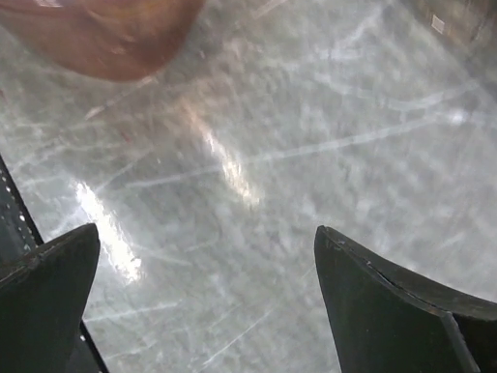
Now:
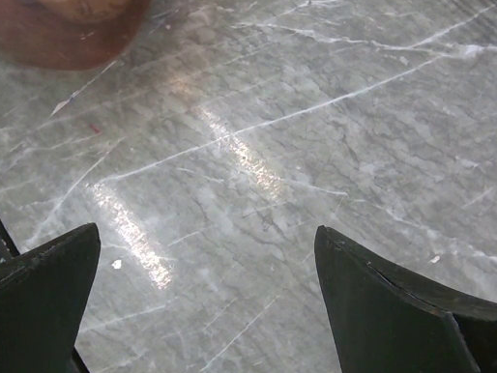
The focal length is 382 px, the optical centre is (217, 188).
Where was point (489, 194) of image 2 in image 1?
[460, 239]
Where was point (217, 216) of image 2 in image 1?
[230, 230]
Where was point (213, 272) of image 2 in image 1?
[222, 278]
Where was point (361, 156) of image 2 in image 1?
[359, 194]
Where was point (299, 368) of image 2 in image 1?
[289, 369]
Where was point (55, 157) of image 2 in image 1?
[86, 158]
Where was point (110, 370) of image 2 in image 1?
[121, 356]
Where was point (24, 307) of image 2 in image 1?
on the gripper
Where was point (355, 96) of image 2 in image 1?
[359, 143]
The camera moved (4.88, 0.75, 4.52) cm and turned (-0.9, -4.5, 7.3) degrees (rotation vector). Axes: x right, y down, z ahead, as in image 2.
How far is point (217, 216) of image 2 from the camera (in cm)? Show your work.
Same point in image 1: (230, 230)
Lens distortion: small
Corrected for the turn = (230, 230) rotated by (0.9, 4.5, -7.3) degrees = (265, 220)
Parallax in x = 265 − 217 = 48 px
Pixels from centre = 265 − 217 = 48 px
Depth = (focal length × move right − pixels from centre × move ahead) ÷ parallax = (382 × 4.88 − 48 × 4.52) ÷ 48 = (1864.16 − 216.96) ÷ 48 = 1647.2 ÷ 48 = 34.3 cm
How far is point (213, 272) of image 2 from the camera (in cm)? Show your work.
Same point in image 1: (222, 278)
Lens distortion: small
Corrected for the turn = (222, 278) rotated by (0.9, 4.5, -7.3) degrees = (263, 269)
Parallax in x = 263 − 213 = 50 px
Pixels from centre = 263 − 217 = 46 px
Depth = (focal length × move right − pixels from centre × move ahead) ÷ parallax = (382 × 4.88 − 46 × 4.52) ÷ 50 = (1864.16 − 207.92) ÷ 50 = 1656.24 ÷ 50 = 33.1 cm
